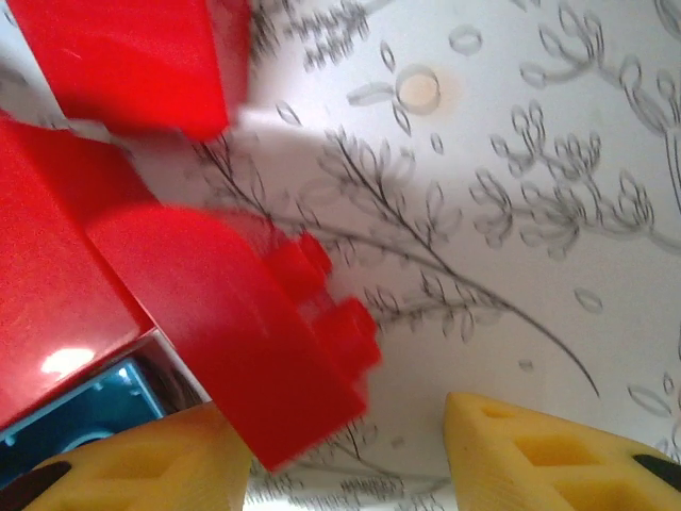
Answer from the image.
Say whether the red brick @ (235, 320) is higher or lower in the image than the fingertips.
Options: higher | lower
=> higher
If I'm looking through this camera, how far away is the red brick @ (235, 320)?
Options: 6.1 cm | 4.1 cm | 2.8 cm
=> 6.1 cm
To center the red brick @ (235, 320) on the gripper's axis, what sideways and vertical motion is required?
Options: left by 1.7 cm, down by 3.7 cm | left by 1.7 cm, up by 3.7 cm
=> left by 1.7 cm, up by 3.7 cm
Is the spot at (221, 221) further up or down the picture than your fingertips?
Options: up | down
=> up
